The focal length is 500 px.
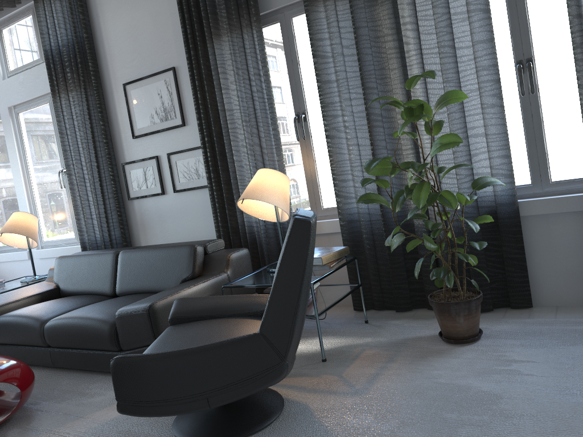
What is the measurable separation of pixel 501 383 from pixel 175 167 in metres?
2.88

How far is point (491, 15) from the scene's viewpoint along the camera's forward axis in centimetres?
273

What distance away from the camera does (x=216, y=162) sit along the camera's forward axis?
12.3 feet

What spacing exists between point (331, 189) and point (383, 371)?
57.0 inches

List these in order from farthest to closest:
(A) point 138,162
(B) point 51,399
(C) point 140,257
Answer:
(A) point 138,162
(C) point 140,257
(B) point 51,399

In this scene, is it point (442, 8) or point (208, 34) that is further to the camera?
point (208, 34)

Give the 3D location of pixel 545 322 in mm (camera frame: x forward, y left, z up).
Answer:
(2574, -1294, -636)

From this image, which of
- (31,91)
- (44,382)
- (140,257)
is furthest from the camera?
(31,91)

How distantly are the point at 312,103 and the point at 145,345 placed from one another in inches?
73.7

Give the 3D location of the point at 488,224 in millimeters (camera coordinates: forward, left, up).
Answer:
(2870, -1119, -149)

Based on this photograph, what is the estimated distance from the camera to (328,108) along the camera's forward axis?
320 cm

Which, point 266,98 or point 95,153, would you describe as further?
point 95,153

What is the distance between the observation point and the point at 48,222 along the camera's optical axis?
5.12 meters

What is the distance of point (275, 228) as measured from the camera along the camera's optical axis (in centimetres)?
353

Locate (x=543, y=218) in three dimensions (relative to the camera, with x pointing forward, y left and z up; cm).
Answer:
(278, -139, -11)

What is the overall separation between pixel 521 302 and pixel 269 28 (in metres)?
2.40

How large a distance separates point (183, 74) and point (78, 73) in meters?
1.13

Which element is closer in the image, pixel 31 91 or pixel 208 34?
pixel 208 34

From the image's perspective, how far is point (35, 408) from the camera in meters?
2.55

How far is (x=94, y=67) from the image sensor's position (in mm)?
4303

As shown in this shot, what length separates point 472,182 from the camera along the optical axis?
2.60 metres

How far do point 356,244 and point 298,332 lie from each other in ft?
4.66

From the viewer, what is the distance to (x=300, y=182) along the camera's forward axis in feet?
11.8
